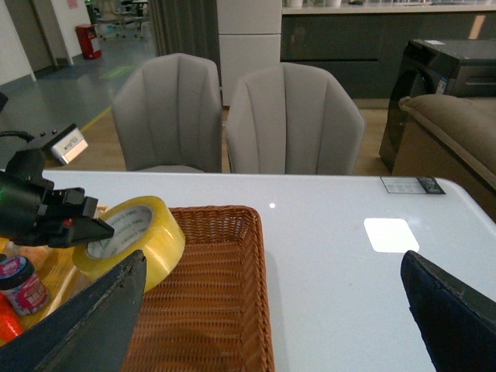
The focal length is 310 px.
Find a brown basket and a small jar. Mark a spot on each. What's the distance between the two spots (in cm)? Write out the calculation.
Brown basket: pixel (204, 318), depth ≈ 44.3 cm
Small jar: pixel (21, 286), depth ≈ 42.8 cm
Offset in the image plane ≈ 26.0 cm
Depth offset = 44.3 - 42.8 = 1.5 cm
Total distance = sqrt(offset in the image plane^2 + depth offset^2) = sqrt(26.0^2 + 1.5^2) = 26.0 cm
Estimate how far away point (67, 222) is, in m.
0.32
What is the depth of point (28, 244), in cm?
31.8
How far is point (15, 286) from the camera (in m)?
0.42
